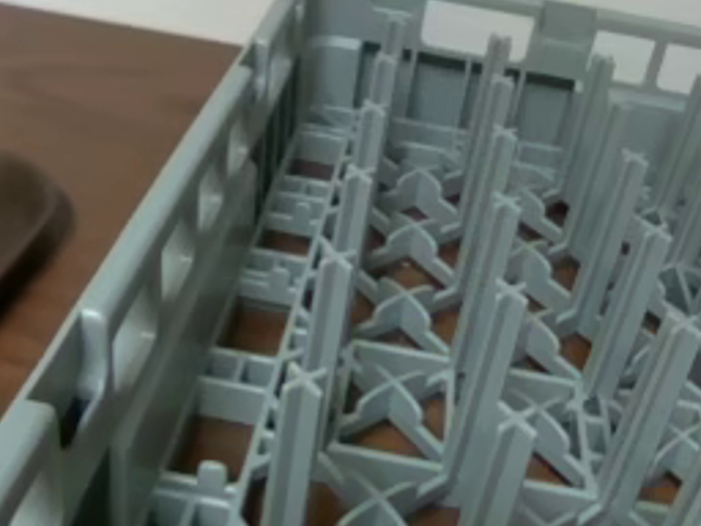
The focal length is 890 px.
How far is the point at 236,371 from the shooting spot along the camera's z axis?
1.100 feet

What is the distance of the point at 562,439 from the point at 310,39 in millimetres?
264

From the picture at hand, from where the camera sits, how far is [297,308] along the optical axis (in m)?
0.368

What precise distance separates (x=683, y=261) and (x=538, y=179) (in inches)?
3.58

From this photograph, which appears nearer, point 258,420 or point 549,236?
point 258,420

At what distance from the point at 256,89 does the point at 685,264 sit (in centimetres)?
22.7

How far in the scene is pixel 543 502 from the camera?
0.308m

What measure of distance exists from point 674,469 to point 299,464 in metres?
0.164

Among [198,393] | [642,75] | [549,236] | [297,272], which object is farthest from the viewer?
[642,75]

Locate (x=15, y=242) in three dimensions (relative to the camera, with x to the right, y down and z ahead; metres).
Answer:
(-0.145, -0.010, 0.393)

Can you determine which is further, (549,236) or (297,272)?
(549,236)

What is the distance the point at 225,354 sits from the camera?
1.113 ft

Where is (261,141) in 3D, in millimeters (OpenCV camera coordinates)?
(-39, -54, 393)

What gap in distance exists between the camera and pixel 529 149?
19.67 inches

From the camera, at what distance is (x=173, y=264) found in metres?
0.295

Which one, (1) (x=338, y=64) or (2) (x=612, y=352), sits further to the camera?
(1) (x=338, y=64)

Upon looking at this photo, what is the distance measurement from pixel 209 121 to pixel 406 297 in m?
0.112

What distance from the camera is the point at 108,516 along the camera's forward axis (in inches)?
10.12

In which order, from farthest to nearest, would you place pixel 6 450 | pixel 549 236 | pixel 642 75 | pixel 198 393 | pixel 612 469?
pixel 642 75 > pixel 549 236 > pixel 198 393 > pixel 612 469 > pixel 6 450

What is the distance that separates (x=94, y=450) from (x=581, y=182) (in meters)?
0.289

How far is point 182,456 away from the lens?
0.313m

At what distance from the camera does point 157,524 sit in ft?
0.945

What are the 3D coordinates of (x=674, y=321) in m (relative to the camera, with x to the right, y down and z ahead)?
(0.098, 0.017, 0.266)
